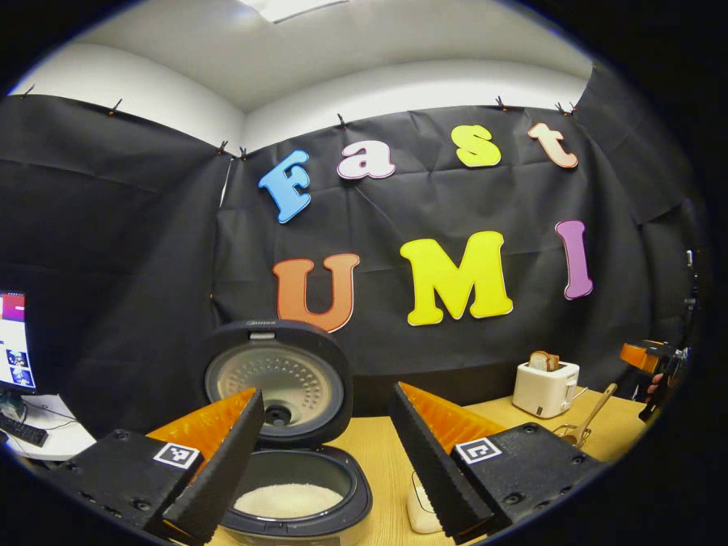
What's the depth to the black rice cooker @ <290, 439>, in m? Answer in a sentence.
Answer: From the lens, the black rice cooker @ <290, 439> is about 0.308 m away.
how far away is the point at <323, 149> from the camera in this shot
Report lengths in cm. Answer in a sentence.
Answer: Measured from the camera, the point at <323, 149> is 99.6 cm away.
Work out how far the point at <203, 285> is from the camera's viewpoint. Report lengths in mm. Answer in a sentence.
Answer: The z-distance from the camera to the point at <203, 285> is 901 mm.
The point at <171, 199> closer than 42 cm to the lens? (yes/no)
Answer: no
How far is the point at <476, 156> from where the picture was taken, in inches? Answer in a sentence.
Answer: The distance between the lens and the point at <476, 156> is 30.5 in.
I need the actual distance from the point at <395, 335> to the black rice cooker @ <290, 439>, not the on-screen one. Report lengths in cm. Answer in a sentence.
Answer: In the real scene, the point at <395, 335> and the black rice cooker @ <290, 439> are separated by 51.5 cm, point to point.
